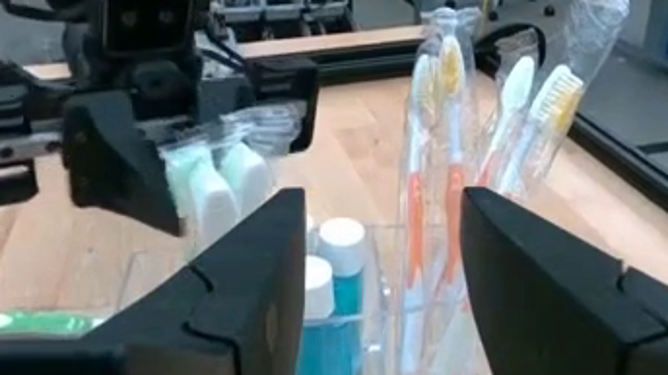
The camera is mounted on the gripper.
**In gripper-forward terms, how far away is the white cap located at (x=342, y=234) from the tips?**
About 6.6 inches.

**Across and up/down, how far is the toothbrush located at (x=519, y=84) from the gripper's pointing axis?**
Go 3.6 inches right and 2.0 inches down.

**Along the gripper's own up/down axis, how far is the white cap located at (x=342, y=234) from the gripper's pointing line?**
Should be 4.4 inches down.

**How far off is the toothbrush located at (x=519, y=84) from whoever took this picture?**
13.1 inches, roughly.

